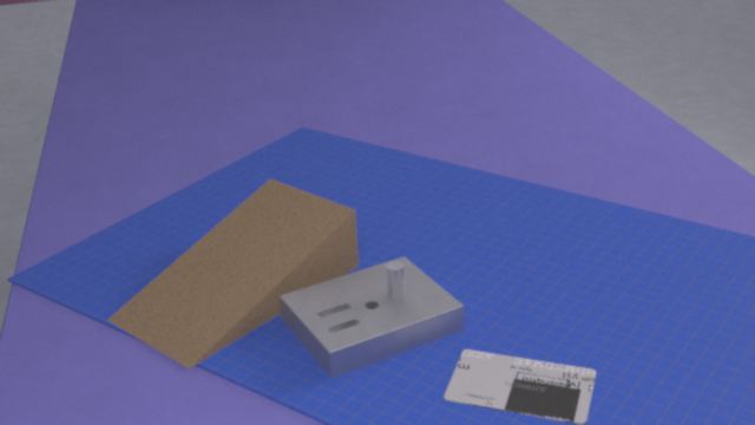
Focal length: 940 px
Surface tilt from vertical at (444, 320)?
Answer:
1 degree
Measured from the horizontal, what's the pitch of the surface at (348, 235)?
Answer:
90 degrees
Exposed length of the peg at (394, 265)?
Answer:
2.4 cm
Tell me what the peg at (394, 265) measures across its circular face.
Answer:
1.2 cm
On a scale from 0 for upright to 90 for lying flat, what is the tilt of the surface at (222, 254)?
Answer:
74 degrees
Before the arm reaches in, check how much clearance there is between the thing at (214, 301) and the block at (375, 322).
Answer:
0.6 cm
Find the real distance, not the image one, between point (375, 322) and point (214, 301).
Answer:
12.1 cm
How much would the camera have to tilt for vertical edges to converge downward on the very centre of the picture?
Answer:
63 degrees
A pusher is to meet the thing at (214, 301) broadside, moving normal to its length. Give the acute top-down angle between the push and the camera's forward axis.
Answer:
49 degrees
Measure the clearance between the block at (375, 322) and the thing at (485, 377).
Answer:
2.0 cm
